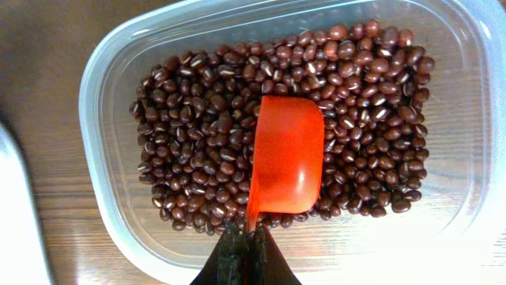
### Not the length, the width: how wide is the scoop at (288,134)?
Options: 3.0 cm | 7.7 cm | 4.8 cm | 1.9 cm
3.0 cm

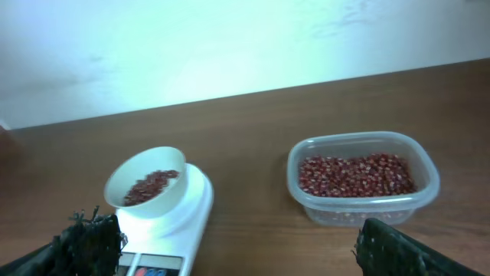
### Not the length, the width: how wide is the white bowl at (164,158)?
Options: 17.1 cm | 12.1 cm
12.1 cm

